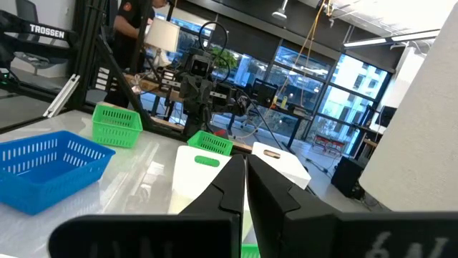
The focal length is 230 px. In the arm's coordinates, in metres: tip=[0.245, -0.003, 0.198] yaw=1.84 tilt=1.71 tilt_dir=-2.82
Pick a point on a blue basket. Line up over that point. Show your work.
Blue basket: at (53, 163)
Spot straight below the gripper: below the picture
Offset right in the picture ≈ -0.268 m
Offset up in the picture ≈ 0.284 m
Picture right, in the arm's axes = (cos(yaw), sin(yaw)) = (cos(1.84), sin(1.84)) = (-0.266, 0.964)
Picture up, in the arm's axes = (-sin(yaw), cos(yaw)) = (-0.964, -0.266)
Move = offset right · picture right + offset up · picture up = -0.268 · (-0.266, 0.964) + 0.284 · (-0.964, -0.266) = (-0.202, -0.334) m
New position = tip + move = (0.245, -0.003) + (-0.202, -0.334) = (0.043, -0.337) m
Distance to move = √((-0.202)² + (-0.334)²) = 0.390 m
Lined up already (within 0.02 m)? 0.390 ≥ 0.02, so no
